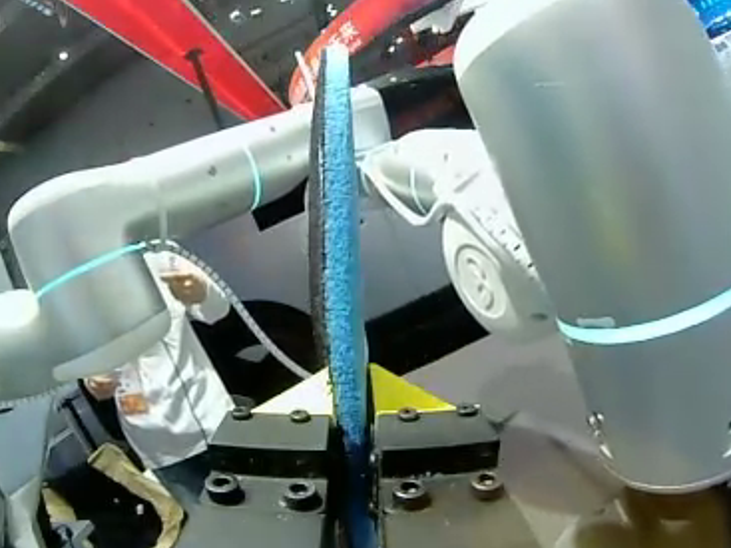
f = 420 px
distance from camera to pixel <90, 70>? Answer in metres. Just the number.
5.07
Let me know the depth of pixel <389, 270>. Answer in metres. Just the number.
2.66
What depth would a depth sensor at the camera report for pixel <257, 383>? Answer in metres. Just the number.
2.64
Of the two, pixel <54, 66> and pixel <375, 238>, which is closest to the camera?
pixel <375, 238>
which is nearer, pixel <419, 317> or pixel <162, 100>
pixel <419, 317>
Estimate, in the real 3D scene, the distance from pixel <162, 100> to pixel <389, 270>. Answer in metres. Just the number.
5.35
